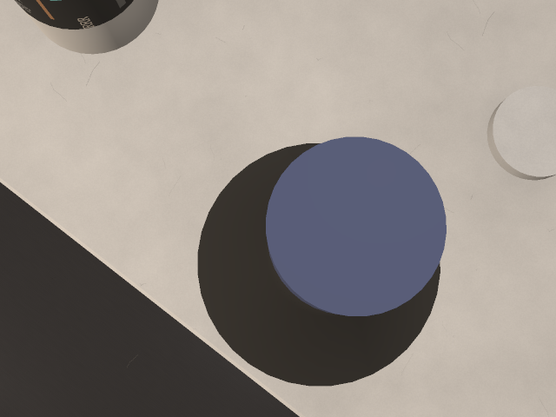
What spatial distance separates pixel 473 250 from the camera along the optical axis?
430mm

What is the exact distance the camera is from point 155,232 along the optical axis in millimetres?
431

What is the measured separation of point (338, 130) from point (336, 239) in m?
0.314

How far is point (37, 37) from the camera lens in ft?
1.458

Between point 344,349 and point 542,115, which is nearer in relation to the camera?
point 344,349

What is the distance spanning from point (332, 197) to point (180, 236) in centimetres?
30.8

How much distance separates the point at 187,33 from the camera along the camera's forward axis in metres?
0.445

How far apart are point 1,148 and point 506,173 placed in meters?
0.283

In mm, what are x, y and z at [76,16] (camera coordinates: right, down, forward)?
(-100, -95, 386)

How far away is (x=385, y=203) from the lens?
0.425 ft

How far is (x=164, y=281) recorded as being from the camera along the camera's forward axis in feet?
1.403

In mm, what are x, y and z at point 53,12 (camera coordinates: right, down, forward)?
(-110, -96, 381)

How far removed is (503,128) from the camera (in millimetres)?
426

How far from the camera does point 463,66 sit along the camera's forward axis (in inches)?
17.43

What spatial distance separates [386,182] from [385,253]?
12 millimetres

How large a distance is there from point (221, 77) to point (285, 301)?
270 mm

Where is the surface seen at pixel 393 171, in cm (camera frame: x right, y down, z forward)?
(1.9, -0.6, 13.0)

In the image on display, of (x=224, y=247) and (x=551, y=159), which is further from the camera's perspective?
(x=551, y=159)

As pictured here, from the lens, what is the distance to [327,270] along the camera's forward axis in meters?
0.128
